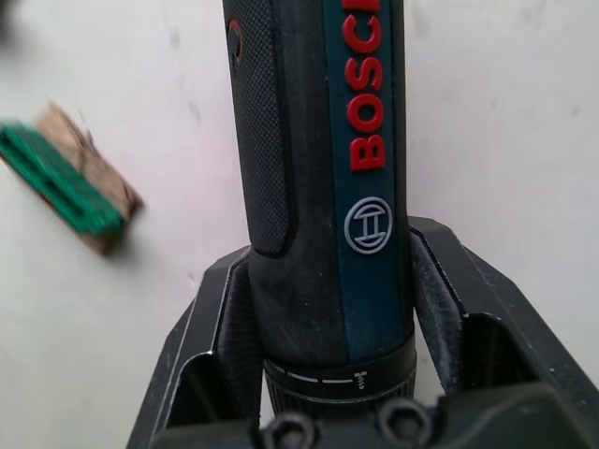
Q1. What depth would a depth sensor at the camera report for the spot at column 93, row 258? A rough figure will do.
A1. About 13 cm.

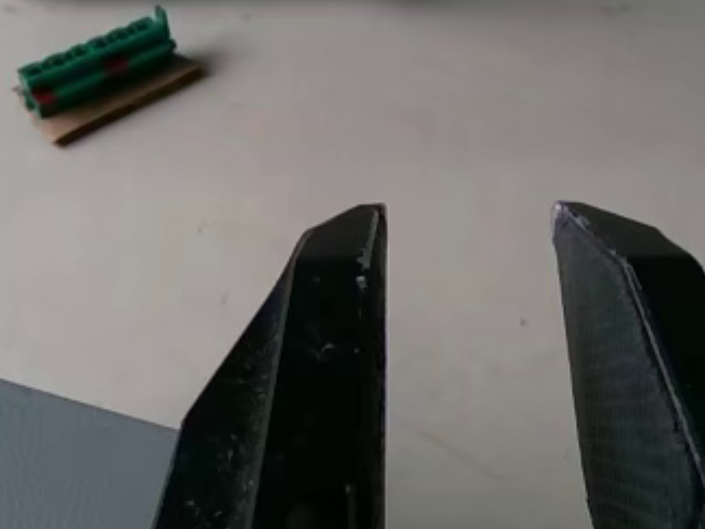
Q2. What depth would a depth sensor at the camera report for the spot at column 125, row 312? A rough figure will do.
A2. About 21 cm.

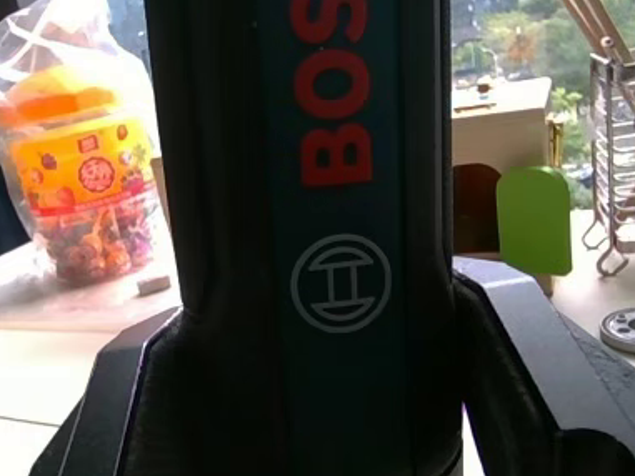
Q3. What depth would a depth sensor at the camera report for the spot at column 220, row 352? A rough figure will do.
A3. About 8 cm.

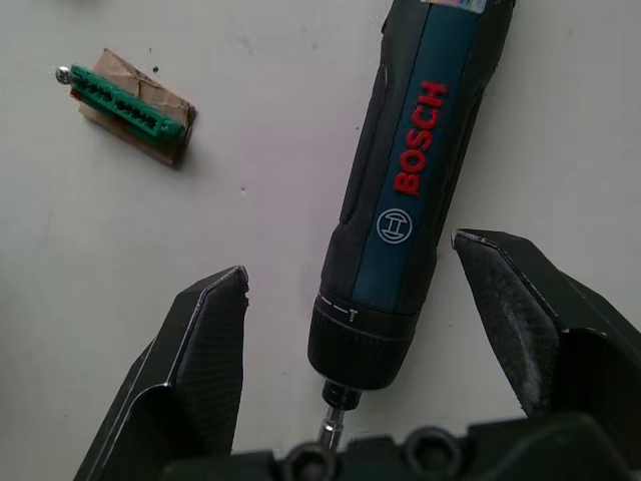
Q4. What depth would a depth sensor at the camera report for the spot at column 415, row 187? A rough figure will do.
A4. About 12 cm.

